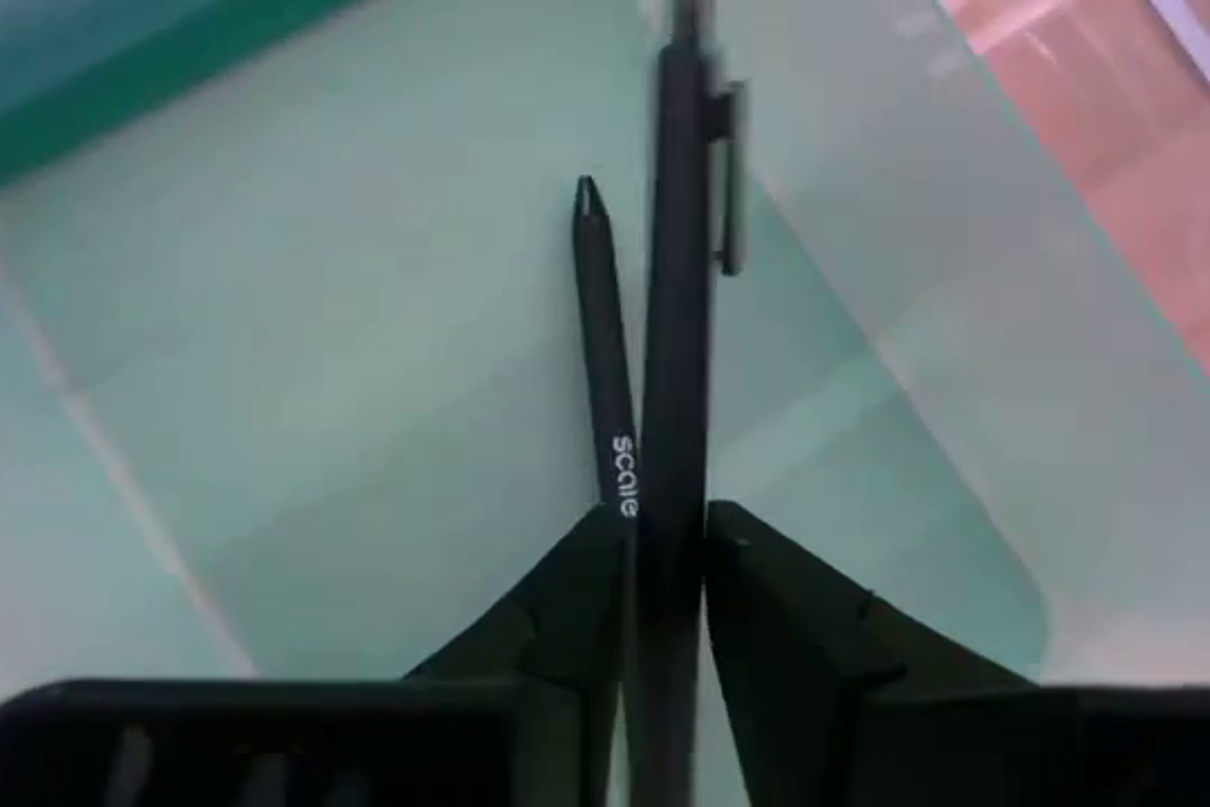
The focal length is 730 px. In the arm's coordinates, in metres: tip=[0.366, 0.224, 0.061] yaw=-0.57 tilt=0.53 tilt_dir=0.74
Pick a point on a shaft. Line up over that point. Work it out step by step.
Shaft: pixel (668, 485)
Going straight down, the gripper lands at: (585, 534)
Gap right in the image: about 0.000 m
Gap up in the image: about 0.007 m
Image right, in the arm's axes = (cos(yaw), sin(yaw)) = (cos(-0.57), sin(-0.57)) = (0.842, -0.540)
Image up, in the arm's axes = (-sin(yaw), cos(yaw)) = (0.540, 0.842)
Move = gap right * image right + gap up * image up = 0.000 * (0.842, -0.540) + 0.007 * (0.540, 0.842) = (0.004, 0.006) m
Goal = tip + move = (0.366, 0.224) + (0.004, 0.006) = (0.370, 0.230) m
Distance to move = sqrt(0.004^2 + 0.006^2) = 0.007 m
Lined up before moving (within 0.02 m)? 0.007 < 0.02, so yes
